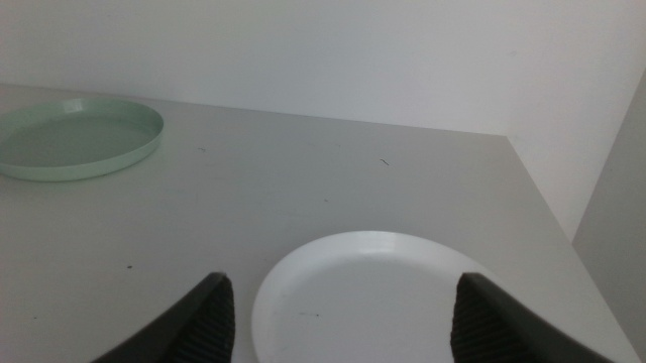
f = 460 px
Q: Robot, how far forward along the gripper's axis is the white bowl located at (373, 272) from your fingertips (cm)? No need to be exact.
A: 22
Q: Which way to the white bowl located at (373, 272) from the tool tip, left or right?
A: right
